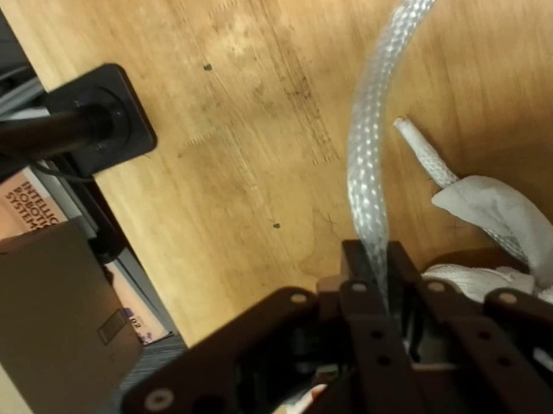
Input: What's the length of the vector from point x=246, y=177 to point x=329, y=122? Measure in meters.
Output: 0.084 metres
Input: How far from point x=40, y=242 is point x=162, y=317? Measure in meters.
Output: 0.286 metres
Input: Point x=478, y=307 from point x=325, y=63, distance? Measure in meters.
Output: 0.233 metres
Input: What distance is point x=329, y=122 from the camera at? Measure in meters.
Output: 0.326 metres
Input: Camera-to-point x=246, y=177 range? Measure in meters.
Output: 0.361 metres
